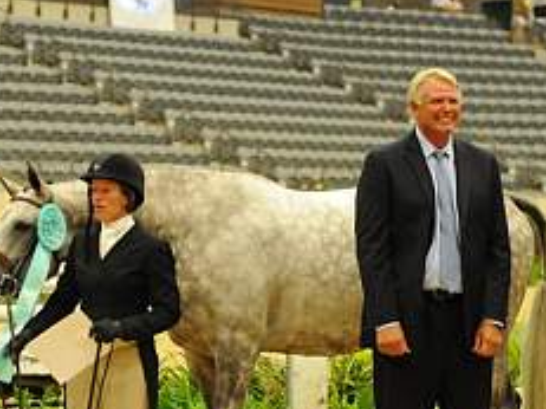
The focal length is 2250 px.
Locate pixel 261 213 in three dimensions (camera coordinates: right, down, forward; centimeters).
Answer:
(-5, 4, 1007)

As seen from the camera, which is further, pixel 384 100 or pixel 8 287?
pixel 384 100

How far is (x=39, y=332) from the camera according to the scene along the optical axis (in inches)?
356

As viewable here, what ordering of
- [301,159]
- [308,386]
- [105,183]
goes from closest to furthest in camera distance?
[105,183], [308,386], [301,159]

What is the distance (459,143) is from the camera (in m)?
9.46

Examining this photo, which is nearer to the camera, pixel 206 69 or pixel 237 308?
pixel 237 308

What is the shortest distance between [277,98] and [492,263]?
29.9 meters

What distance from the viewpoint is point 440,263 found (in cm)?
918

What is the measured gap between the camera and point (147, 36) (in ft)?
131

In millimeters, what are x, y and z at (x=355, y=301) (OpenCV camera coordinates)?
(375, 440, 10233)

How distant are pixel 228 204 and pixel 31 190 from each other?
35.9 inches

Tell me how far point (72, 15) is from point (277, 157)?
668 cm

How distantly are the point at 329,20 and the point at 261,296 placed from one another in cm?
3616

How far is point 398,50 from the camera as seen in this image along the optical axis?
44.6 m

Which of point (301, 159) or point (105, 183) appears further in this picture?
point (301, 159)

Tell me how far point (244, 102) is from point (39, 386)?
25339 mm

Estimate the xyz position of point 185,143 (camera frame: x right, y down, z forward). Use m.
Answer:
(-1.35, -0.95, 34.71)

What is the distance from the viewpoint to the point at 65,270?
925 cm

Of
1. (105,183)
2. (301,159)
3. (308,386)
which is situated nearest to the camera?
(105,183)

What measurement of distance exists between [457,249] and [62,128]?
78.7ft

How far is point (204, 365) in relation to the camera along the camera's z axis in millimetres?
10091

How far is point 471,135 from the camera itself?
39.3 meters

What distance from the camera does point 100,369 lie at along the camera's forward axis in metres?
9.00
